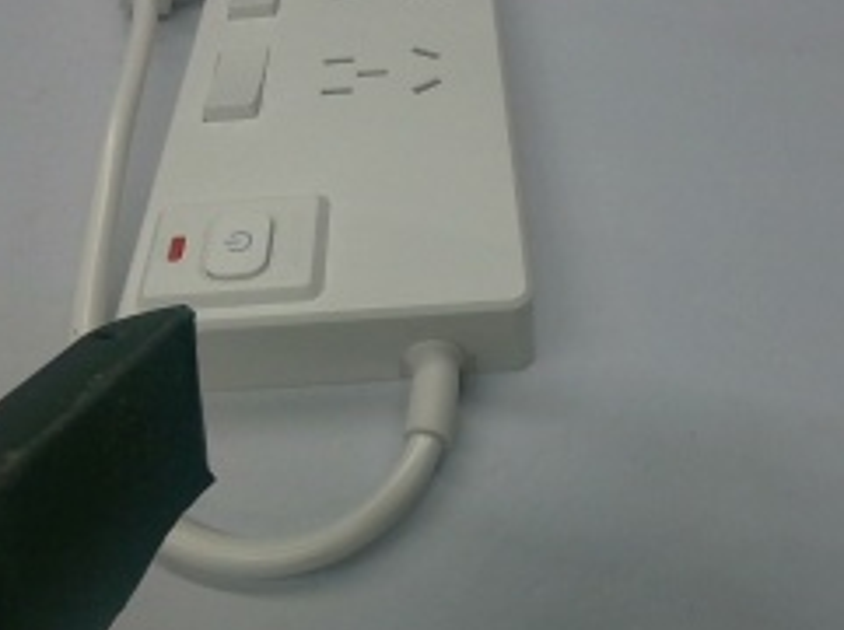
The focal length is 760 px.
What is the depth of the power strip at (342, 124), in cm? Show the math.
True span ≈ 8.3 cm
Endpoints: (169, 134), (505, 115)
Span in pixels = √((505 - 169)² + (134 - 115)²) = 337 px
Depth = focal length × true span / span in pixels = 760 × 8.3 / 337 = 18.7 cm
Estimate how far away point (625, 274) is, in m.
0.19
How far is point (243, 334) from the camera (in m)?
0.15
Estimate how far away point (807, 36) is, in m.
0.24
